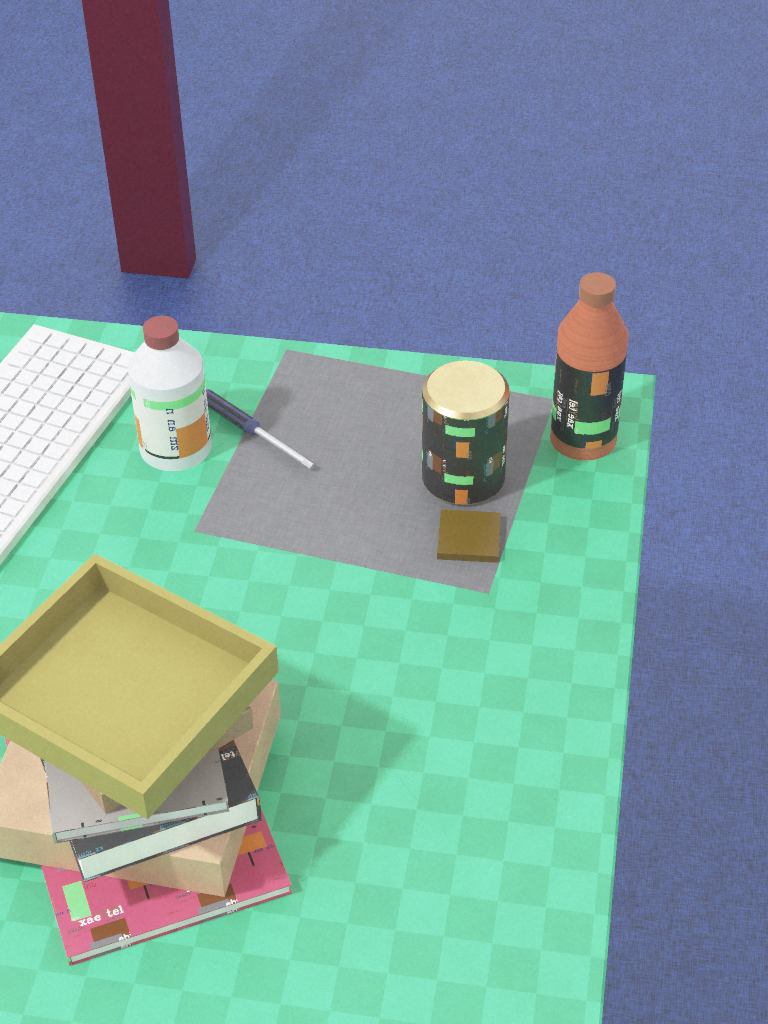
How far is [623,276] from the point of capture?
3118 mm

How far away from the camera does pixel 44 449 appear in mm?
1616

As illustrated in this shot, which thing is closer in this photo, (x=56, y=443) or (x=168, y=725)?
(x=168, y=725)

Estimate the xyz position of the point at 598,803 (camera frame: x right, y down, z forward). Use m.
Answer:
(0.162, 0.220, 1.363)

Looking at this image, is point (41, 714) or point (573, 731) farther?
point (573, 731)

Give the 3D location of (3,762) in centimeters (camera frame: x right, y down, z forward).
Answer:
(-28.0, 18.4, 132.7)

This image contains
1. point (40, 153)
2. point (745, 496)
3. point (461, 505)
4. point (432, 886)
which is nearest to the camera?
point (432, 886)

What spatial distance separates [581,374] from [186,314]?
63.25 inches

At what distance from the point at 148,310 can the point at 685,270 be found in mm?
929

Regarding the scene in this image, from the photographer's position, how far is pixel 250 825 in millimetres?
1338

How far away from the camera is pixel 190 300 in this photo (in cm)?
308.6

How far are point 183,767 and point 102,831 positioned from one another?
0.078 meters

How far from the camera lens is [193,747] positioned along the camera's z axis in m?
1.228

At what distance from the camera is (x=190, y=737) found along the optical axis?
1223mm

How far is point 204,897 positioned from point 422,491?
1.482 feet

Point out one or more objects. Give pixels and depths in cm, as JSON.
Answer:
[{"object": "bottle", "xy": [589, 373], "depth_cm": 154.7}]

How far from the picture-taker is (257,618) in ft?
4.905

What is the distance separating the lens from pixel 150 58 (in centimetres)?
281.5
